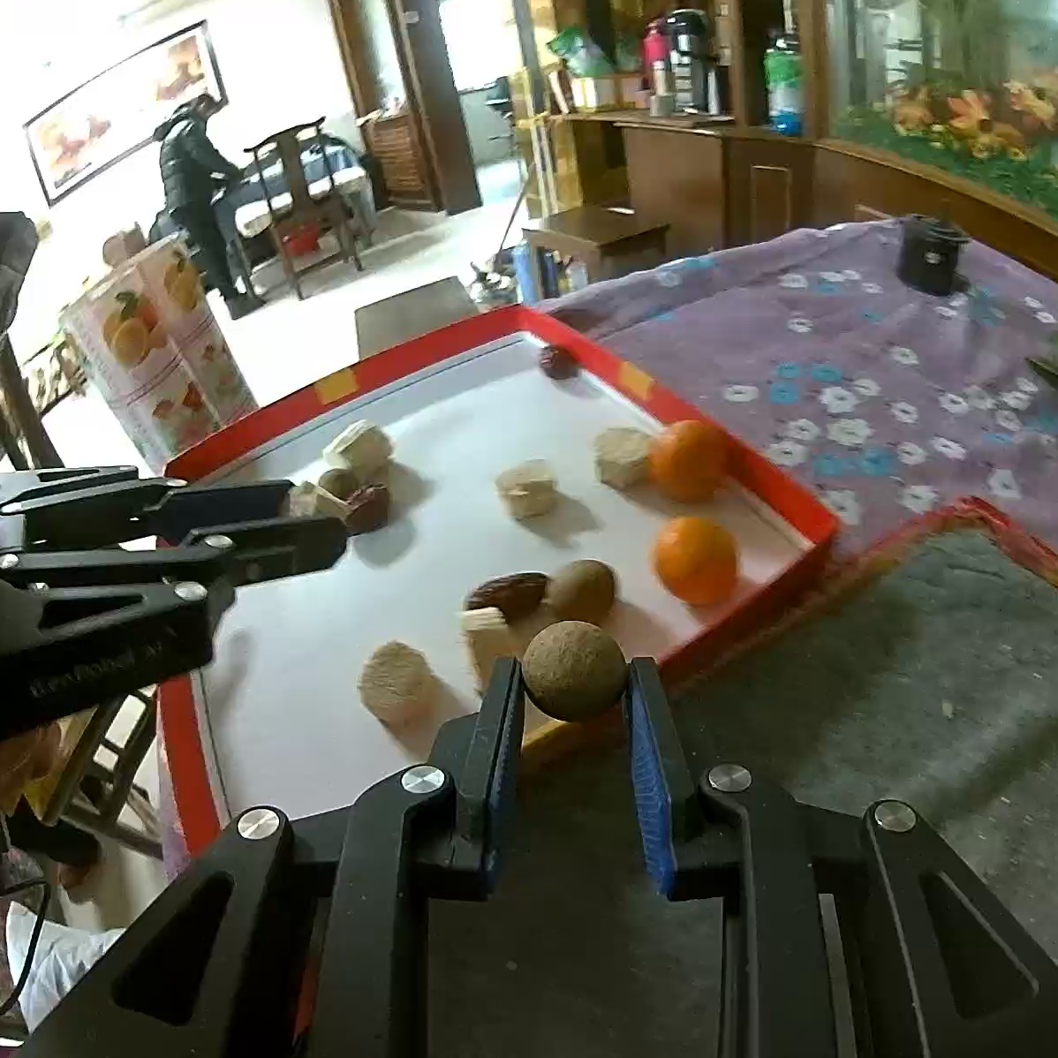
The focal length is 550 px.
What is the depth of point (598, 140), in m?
1.69
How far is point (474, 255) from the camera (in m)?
2.50
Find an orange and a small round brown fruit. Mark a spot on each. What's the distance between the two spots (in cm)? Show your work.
Orange: pixel (692, 553), depth ≈ 18.9 cm
Small round brown fruit: pixel (575, 665), depth ≈ 11.0 cm
Difference in the image plane ≈ 4.8 cm
Depth difference = 18.9 - 11.0 = 7.9 cm
Distance = √(difference in the image plane² + depth difference²) = √(4.8² + 7.9²) = 9.2 cm
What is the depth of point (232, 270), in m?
2.84
